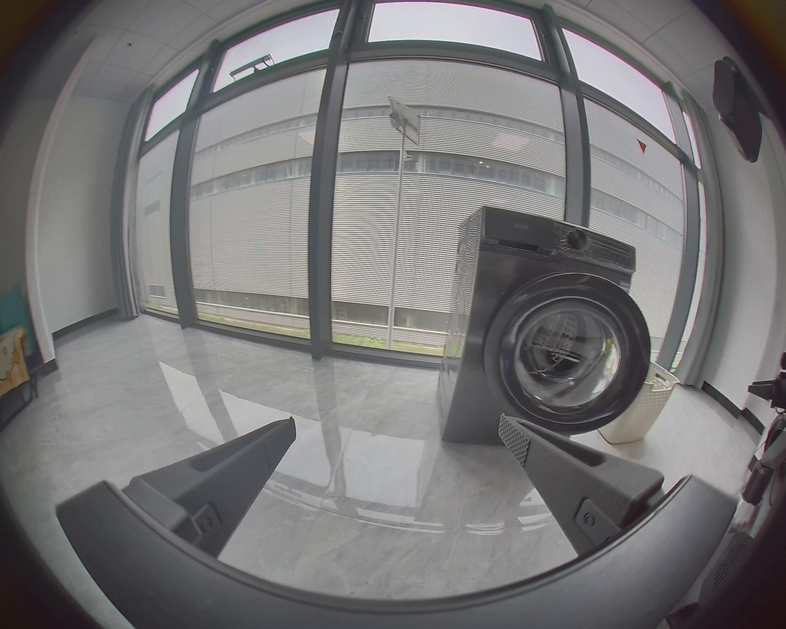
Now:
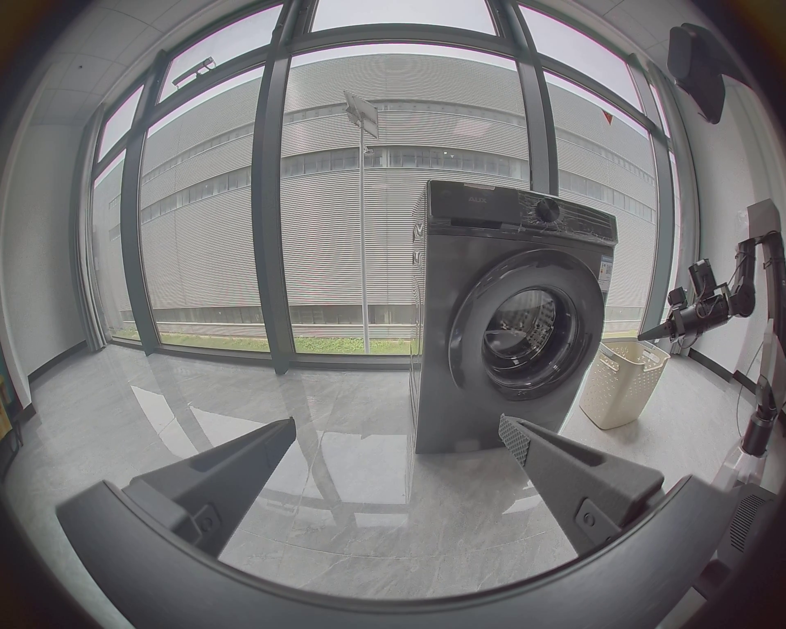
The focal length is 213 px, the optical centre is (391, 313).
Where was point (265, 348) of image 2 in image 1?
[304, 334]
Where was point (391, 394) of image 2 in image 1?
[420, 388]
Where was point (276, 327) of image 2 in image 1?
[319, 316]
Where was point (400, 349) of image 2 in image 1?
[430, 348]
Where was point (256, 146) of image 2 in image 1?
[317, 146]
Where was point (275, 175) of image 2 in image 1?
[332, 174]
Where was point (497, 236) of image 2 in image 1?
[533, 257]
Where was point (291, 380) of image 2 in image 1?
[327, 366]
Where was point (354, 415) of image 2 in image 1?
[386, 402]
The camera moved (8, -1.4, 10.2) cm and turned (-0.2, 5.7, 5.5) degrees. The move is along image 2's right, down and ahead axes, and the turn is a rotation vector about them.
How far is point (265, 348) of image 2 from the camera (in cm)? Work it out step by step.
In image 1: (304, 334)
Lens distortion: too large to triangulate
Depth ~ 127.3 cm
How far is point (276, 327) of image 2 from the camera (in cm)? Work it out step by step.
In image 1: (319, 316)
Lens distortion: too large to triangulate
Depth ~ 107.9 cm
